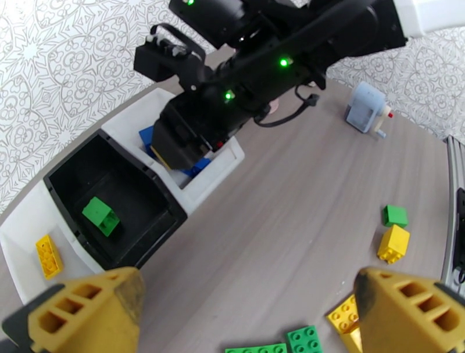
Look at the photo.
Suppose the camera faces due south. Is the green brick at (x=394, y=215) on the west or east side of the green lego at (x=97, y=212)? West.
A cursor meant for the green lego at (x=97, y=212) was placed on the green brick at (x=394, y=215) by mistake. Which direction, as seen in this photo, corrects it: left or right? Left.
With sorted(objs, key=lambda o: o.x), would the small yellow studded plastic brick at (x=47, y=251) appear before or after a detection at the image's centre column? Before.
